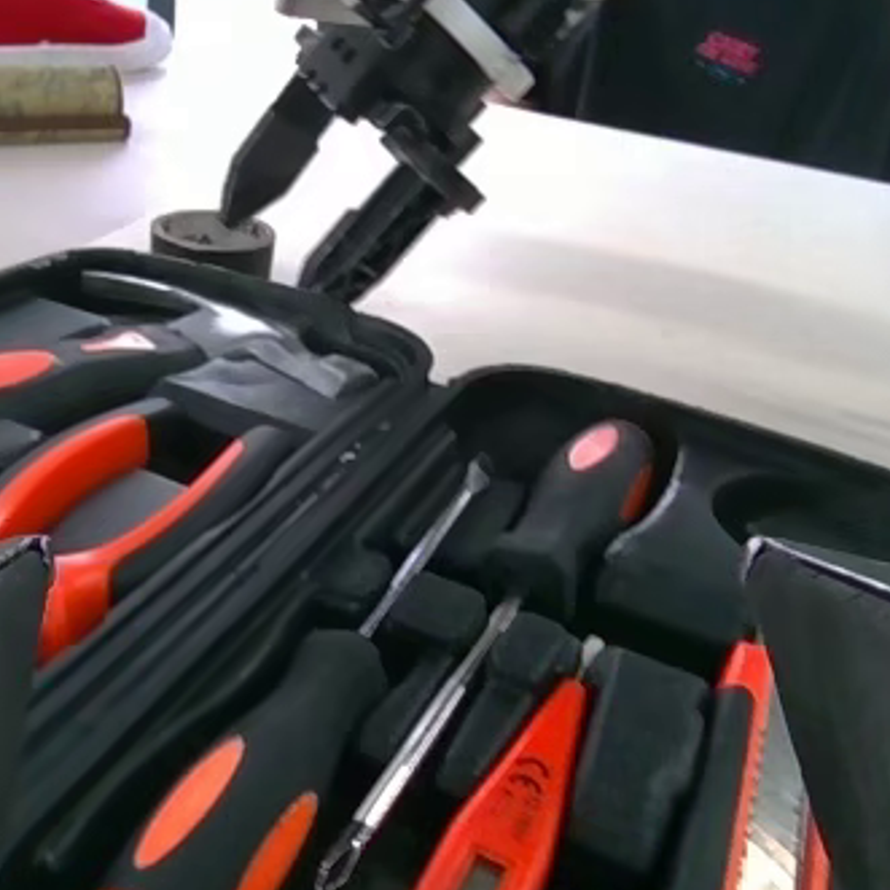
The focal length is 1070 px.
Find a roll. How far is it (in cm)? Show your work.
Location: (213, 243)
Edges: (150, 222), (273, 252)
Span in pixels = √((273 − 150)² + (252 − 222)²) = 127 px
Physical span ≈ 5.2 cm
Depth = focal length × physical span / span in pixels = 1070 × 5.2 / 127 = 43.8 cm
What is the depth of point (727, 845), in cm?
18.1
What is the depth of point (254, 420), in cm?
28.3
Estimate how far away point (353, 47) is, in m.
0.34
